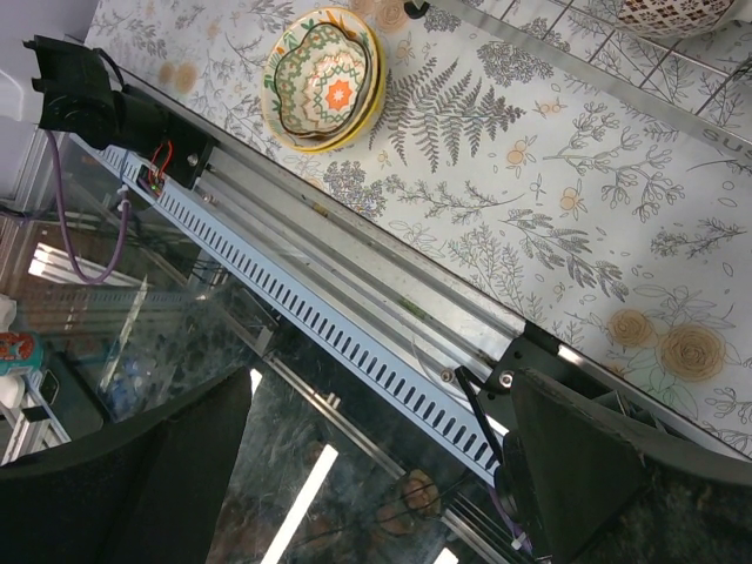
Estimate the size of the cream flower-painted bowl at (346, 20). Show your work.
Real size ≈ 12.3 cm
Opposite edges: (269, 126), (374, 37)
Apparent size = √((374 - 269)² + (126 - 37)²) = 138 px
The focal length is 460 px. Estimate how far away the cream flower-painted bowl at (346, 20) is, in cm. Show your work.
Distance from the camera = focal length · real size / apparent size = 460 · 12.3 / 138 = 41.0 cm
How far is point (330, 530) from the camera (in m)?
0.450
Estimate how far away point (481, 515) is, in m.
0.383
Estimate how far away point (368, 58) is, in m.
0.376
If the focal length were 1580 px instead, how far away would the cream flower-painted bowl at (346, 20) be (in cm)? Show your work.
Distance from the camera = focal length · real size / apparent size = 1580 · 12.3 / 138 = 140.8 cm
